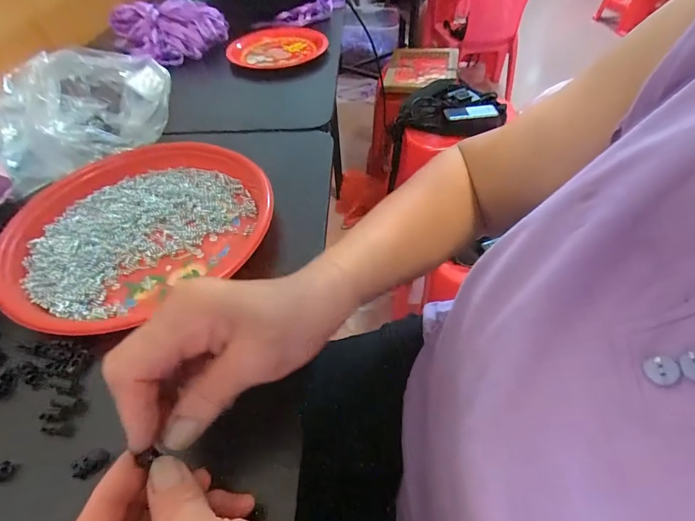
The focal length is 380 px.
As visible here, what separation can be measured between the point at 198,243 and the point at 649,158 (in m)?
0.331

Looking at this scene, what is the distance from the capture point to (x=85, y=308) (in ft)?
0.995

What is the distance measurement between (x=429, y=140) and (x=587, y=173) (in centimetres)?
85.6

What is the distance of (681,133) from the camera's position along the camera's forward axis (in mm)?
157

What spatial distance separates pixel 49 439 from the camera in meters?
0.247

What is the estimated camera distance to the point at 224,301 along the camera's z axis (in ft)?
0.620

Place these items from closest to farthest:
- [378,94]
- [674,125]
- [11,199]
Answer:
1. [674,125]
2. [11,199]
3. [378,94]

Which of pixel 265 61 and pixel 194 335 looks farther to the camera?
pixel 265 61

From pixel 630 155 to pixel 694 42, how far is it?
59 mm

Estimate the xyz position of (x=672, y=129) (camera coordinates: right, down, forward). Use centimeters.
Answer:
(13.9, -5.6, 16.1)

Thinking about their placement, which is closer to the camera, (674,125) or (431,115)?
(674,125)

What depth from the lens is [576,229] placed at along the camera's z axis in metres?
0.184

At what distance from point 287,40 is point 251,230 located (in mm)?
475

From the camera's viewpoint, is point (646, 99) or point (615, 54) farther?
point (615, 54)

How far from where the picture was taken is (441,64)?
4.362 feet

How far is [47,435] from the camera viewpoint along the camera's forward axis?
0.248 metres

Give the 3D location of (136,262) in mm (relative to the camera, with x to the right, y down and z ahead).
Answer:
(-190, 2, 339)

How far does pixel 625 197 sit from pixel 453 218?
157 millimetres

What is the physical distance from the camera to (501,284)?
219 mm

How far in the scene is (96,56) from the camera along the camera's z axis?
42.2 centimetres

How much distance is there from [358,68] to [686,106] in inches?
85.24

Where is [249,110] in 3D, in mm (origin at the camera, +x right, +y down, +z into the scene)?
(-179, -276, 692)

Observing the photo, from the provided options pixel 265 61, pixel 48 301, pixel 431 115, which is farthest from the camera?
pixel 431 115
